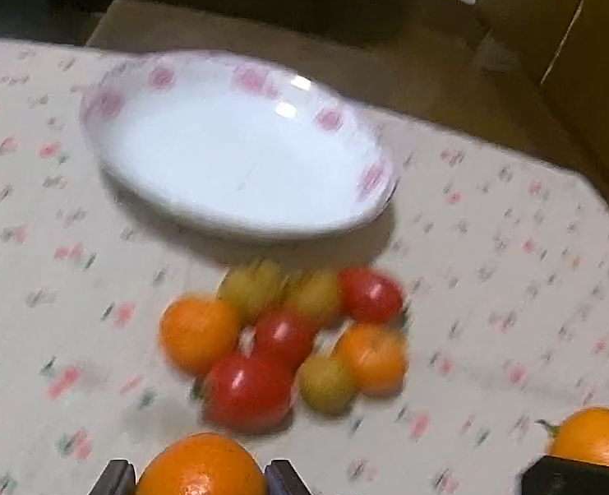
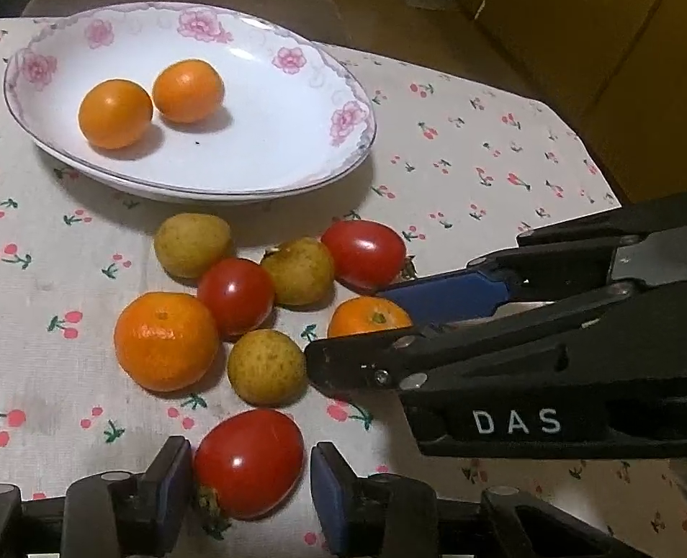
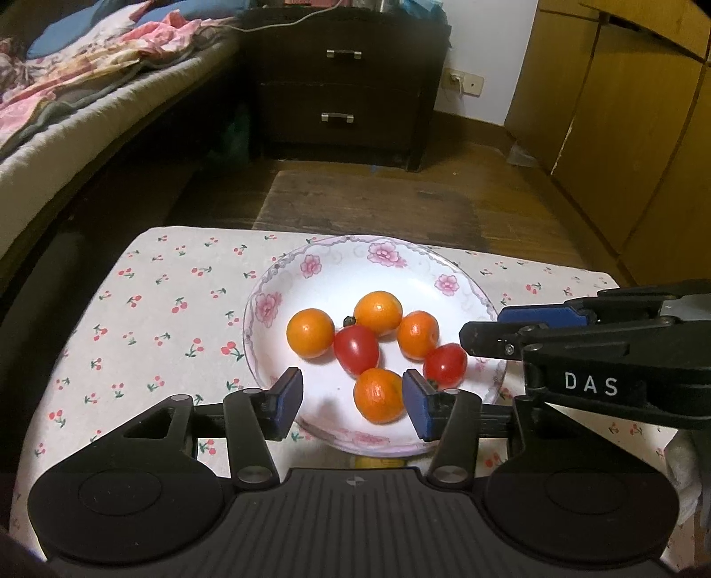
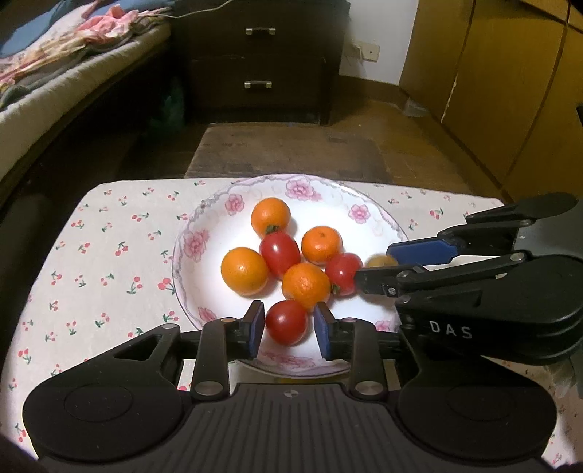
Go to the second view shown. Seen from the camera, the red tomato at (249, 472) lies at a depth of 13.5 cm.
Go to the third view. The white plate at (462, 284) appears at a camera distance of 26.5 cm.
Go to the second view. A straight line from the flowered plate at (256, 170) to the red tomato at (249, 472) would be 15.9 cm long.
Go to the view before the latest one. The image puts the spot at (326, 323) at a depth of 21.6 cm.
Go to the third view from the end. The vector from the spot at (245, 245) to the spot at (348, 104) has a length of 10.7 cm.
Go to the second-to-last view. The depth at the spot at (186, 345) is 22.8 cm.
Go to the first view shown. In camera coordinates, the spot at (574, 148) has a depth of 109.8 cm.
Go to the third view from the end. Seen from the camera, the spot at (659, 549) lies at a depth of 20.8 cm.
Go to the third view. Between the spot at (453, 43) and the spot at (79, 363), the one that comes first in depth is the spot at (79, 363).
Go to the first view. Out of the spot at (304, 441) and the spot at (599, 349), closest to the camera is the spot at (304, 441).
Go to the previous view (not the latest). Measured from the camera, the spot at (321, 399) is 20.8 cm away.
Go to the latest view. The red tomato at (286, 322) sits 16.4 cm from the camera.
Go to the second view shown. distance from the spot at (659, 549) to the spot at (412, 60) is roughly 107.1 cm
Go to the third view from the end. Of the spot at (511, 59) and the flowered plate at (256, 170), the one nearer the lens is the flowered plate at (256, 170).
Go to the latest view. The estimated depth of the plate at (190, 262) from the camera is 19.1 cm.
